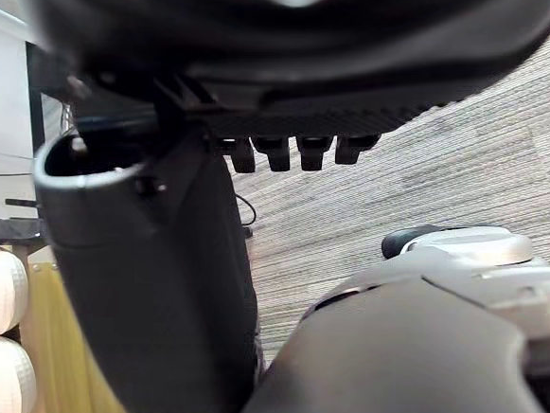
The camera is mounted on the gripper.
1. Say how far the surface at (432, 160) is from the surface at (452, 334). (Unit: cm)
Around 54.6 centimeters, point to point.
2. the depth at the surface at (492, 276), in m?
About 0.083 meters from the camera.
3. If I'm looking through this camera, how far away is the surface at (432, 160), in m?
Looks like 0.533 meters.
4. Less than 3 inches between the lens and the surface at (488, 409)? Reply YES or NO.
YES
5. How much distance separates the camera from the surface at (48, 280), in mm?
I'd say 320 millimeters.
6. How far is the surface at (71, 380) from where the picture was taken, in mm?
Around 334 millimeters.
